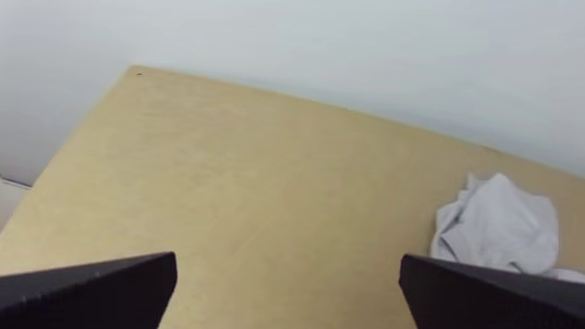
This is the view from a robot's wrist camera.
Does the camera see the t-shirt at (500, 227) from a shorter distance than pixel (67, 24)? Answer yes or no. Yes
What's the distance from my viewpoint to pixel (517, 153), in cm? Maybe 62.0 cm.
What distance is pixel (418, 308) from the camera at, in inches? I'd say 3.8 in.
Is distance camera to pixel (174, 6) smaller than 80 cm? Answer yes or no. Yes
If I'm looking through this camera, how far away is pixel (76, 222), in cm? About 31.1 cm.
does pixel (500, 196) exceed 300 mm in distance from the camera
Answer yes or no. Yes
